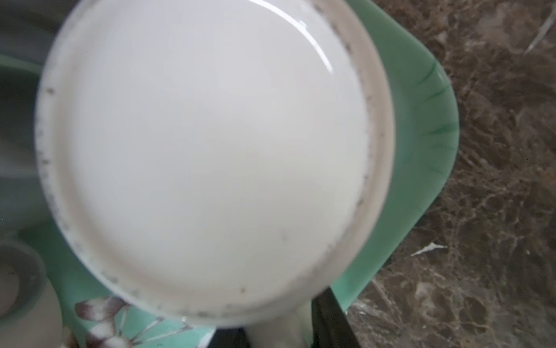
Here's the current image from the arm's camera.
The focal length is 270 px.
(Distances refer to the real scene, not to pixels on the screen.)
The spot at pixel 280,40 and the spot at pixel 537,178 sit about 15.8cm from each other.
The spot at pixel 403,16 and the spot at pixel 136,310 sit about 20.0cm from each other.
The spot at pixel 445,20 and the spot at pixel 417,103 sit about 4.4cm from each other.
